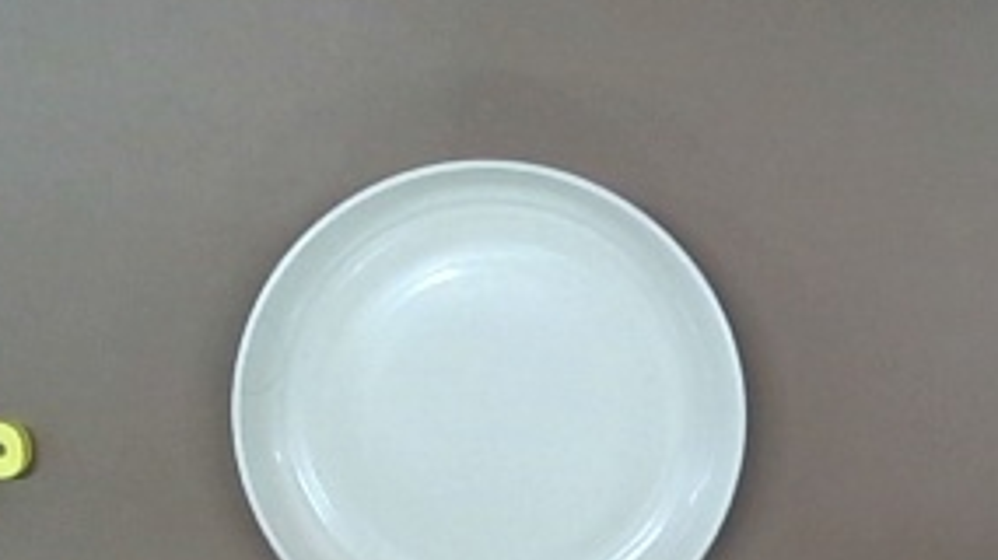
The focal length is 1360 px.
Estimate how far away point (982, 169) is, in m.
0.532
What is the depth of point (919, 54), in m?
0.524
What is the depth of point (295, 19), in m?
0.522
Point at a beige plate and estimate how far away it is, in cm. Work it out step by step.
Location: (491, 418)
Edges: (232, 414), (747, 414)
Span in pixels = 747 - 232 = 515 px
Actual span ≈ 19.9 cm
Distance from the camera = focal length * actual span / span in pixels = 1360 * 19.9 / 515 = 52.6 cm
